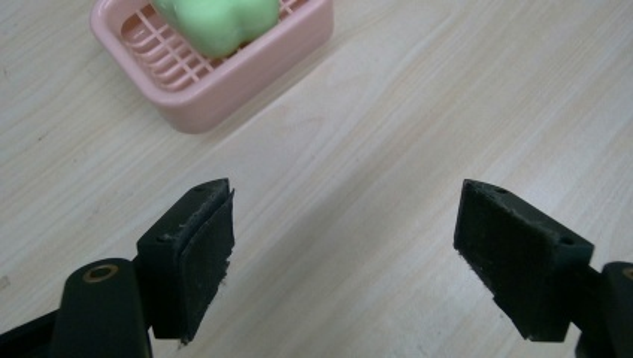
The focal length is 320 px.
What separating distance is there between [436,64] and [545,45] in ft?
0.24

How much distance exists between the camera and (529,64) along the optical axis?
20.1 centimetres

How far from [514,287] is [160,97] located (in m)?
0.16

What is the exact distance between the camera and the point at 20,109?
0.633 feet

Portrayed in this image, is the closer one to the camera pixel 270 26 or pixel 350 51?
pixel 270 26

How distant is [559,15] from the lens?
21.0 cm

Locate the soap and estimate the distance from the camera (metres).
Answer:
(218, 23), 0.155 metres

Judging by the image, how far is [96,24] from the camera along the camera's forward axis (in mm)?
172

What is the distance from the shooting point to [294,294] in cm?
16.8

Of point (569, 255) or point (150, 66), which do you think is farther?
point (150, 66)

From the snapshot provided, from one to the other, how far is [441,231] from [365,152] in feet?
0.20

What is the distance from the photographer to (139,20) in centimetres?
18.9

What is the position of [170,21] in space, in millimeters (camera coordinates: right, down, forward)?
(-76, -82, 168)

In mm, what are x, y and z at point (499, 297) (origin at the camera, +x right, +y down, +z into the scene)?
(46, 30, 79)

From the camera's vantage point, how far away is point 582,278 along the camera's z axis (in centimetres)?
6.4

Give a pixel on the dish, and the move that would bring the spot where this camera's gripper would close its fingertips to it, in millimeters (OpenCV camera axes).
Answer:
[226,70], offset (-56, -61, 51)

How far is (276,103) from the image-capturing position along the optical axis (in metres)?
0.19

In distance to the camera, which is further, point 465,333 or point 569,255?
point 465,333

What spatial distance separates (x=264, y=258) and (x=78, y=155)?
0.409 feet
